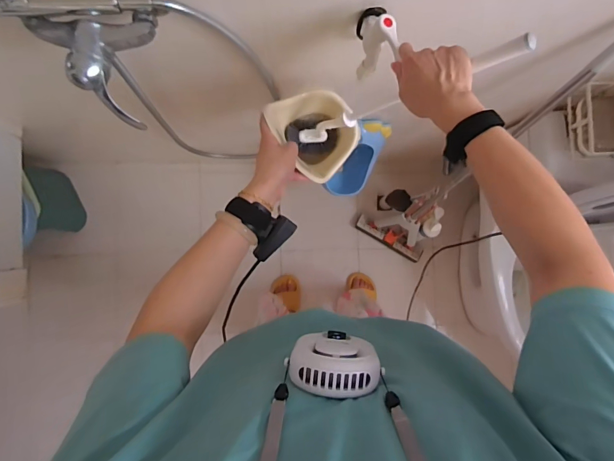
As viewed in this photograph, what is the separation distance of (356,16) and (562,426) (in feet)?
1.80

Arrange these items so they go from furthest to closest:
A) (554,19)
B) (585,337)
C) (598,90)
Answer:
(598,90)
(554,19)
(585,337)

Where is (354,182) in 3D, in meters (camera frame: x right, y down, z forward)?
(0.143, -0.141, 1.129)

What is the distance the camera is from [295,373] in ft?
1.12

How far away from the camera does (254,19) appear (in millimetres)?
581

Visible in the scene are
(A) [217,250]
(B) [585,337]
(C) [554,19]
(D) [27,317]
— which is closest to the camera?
(B) [585,337]

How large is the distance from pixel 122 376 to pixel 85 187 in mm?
1125

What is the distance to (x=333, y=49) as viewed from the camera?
63.2cm

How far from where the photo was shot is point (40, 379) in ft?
4.38

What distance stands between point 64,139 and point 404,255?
45.56 inches

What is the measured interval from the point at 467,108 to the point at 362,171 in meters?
0.68

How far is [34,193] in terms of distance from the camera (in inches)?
45.54

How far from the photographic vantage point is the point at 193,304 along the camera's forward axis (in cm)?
44.5

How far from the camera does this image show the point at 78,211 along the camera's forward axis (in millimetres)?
1309

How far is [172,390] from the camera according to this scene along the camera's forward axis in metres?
0.34

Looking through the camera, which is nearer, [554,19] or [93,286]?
[554,19]

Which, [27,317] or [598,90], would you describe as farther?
[27,317]

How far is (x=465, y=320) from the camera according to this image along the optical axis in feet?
4.58

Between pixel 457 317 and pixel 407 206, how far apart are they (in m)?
0.50

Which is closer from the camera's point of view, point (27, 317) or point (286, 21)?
point (286, 21)

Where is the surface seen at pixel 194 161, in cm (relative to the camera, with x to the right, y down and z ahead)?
(-38.9, -23.9, 137.7)

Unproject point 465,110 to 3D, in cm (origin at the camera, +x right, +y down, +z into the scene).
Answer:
(17.9, -13.6, 42.5)

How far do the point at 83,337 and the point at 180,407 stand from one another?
1.25 metres
